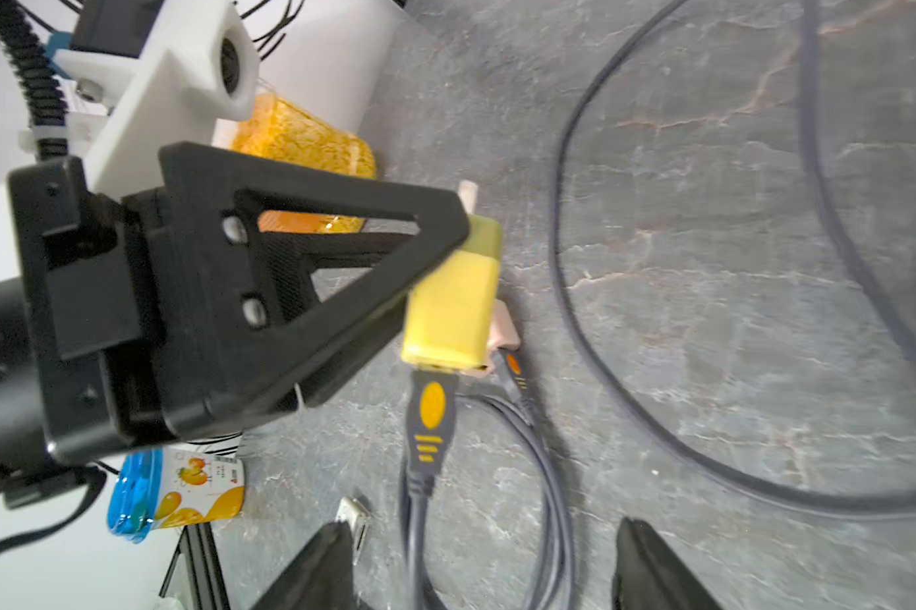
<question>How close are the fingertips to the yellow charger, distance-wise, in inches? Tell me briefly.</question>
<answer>About 2.6 inches from the yellow charger.</answer>
